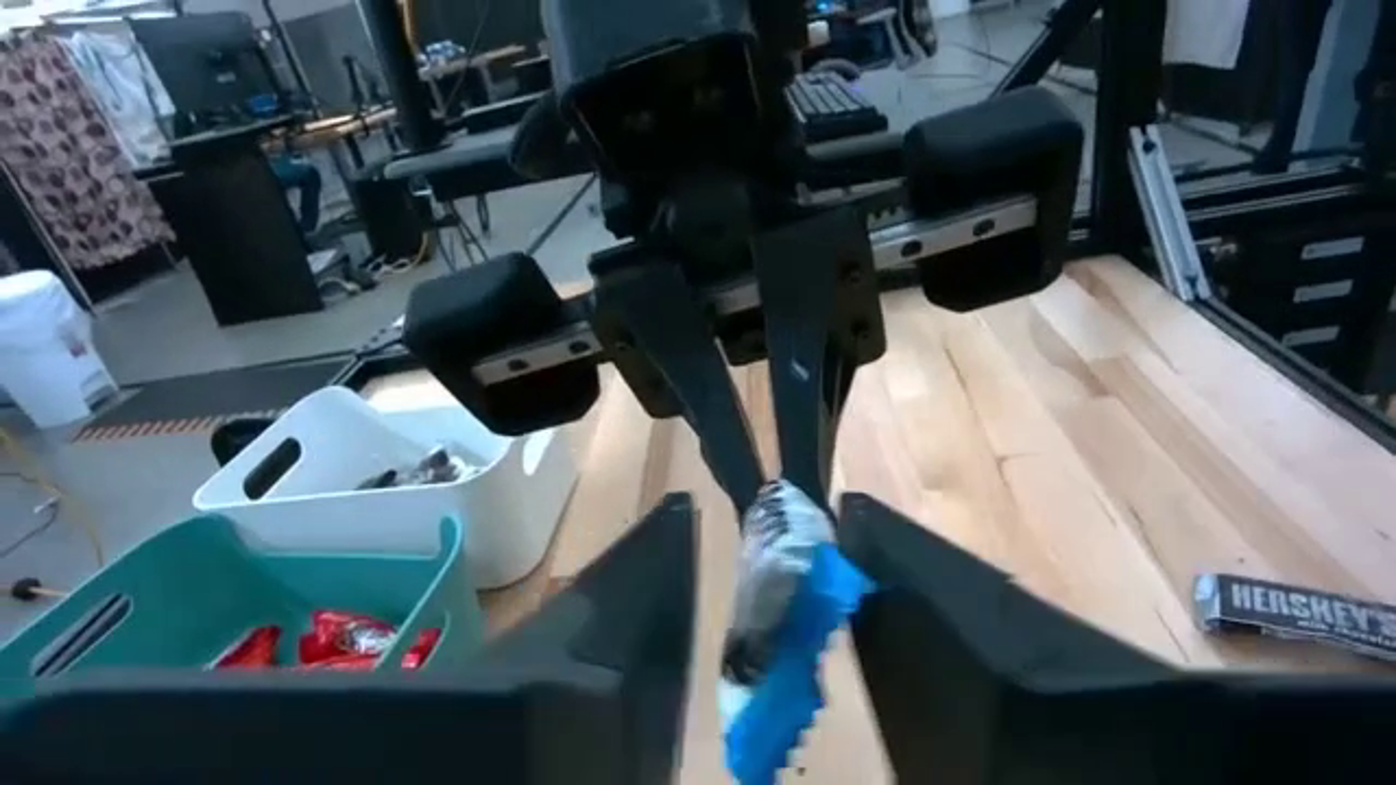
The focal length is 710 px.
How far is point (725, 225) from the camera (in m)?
0.19
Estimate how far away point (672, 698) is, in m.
0.08
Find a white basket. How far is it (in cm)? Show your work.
Pixel: (332, 443)
Edges: (237, 455), (559, 513)
Size in the image = √((559 - 237)² + (513 - 455)²) = 327 px
Actual size ≈ 20.8 cm
Depth = focal length × actual size / size in the image = 710 × 20.8 / 327 = 45.2 cm
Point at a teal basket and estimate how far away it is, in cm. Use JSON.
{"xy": [166, 609], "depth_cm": 37.3}
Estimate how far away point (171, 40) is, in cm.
343.4
